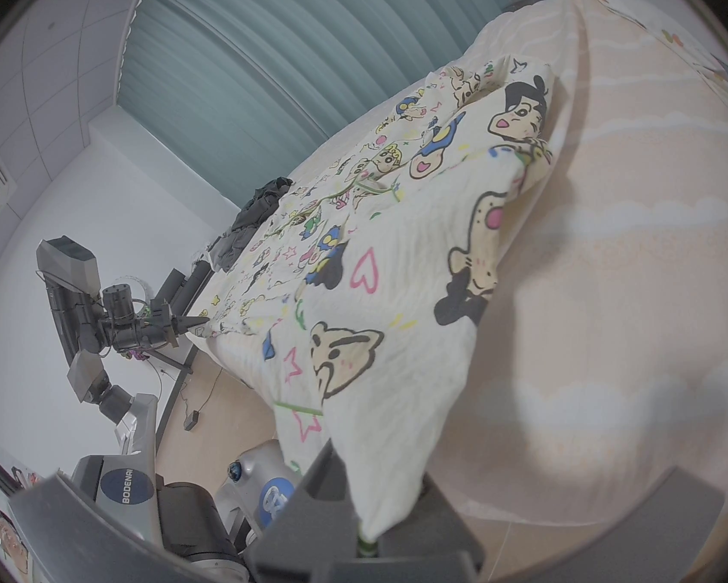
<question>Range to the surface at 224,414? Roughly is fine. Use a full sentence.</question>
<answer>The surface at 224,414 appears at a camera distance of 1.1 m.</answer>
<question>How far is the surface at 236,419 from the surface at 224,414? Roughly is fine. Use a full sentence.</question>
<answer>The straight-line distance between the surface at 236,419 and the surface at 224,414 is 0.2 m.</answer>
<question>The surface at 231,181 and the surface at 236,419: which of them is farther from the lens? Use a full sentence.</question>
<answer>Comparing the surface at 236,419 and the surface at 231,181, the more distant object is the surface at 231,181.</answer>
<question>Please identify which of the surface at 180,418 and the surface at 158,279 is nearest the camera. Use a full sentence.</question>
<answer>Depth-wise, of the surface at 180,418 and the surface at 158,279, the nearer is the surface at 180,418.</answer>
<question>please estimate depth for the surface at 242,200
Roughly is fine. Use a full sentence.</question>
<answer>From the viewpoint of this photo, the surface at 242,200 is 2.4 m away.</answer>
